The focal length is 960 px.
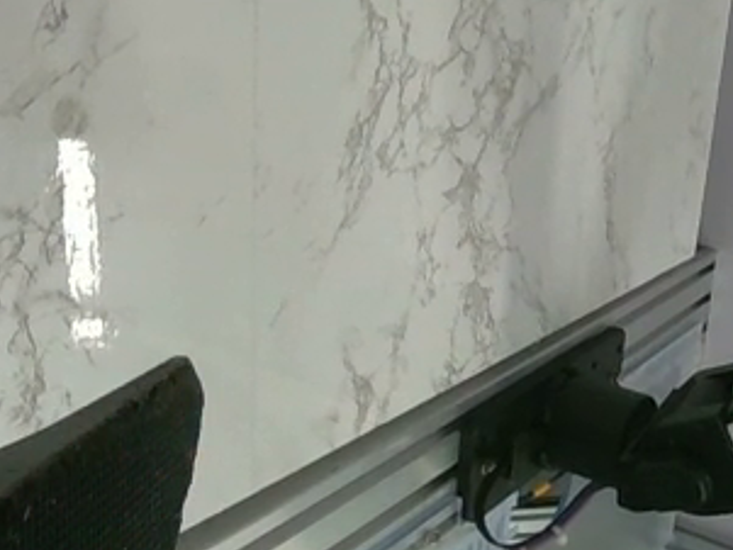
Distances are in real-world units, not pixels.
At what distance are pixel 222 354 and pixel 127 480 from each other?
26.1 cm

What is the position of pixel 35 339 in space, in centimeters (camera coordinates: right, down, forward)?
(-10.4, 2.0, 31.7)

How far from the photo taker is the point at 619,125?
24.36 inches

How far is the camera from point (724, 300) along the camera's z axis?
842 millimetres

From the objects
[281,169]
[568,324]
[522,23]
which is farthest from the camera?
[568,324]

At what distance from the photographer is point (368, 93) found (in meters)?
0.41

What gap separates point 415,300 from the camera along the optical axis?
48.0 centimetres

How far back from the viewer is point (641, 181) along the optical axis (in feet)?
2.20

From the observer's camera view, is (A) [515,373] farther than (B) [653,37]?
No

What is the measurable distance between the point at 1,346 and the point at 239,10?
0.14 m

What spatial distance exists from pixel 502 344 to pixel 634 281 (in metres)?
0.19

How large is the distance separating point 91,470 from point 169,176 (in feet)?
0.79

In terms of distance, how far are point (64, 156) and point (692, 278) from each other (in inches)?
24.46

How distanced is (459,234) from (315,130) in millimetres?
129

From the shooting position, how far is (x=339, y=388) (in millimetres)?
447

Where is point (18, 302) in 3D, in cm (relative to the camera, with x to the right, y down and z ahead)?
(-10.7, 0.8, 30.9)

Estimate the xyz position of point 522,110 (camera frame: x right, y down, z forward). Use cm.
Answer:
(8.6, -9.0, 51.7)

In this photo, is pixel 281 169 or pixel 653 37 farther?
pixel 653 37

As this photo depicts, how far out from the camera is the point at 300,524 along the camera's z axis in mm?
448

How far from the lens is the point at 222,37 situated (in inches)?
13.61

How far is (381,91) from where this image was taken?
0.42 m

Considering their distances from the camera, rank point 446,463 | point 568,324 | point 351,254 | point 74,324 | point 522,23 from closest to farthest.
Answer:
1. point 74,324
2. point 351,254
3. point 522,23
4. point 446,463
5. point 568,324
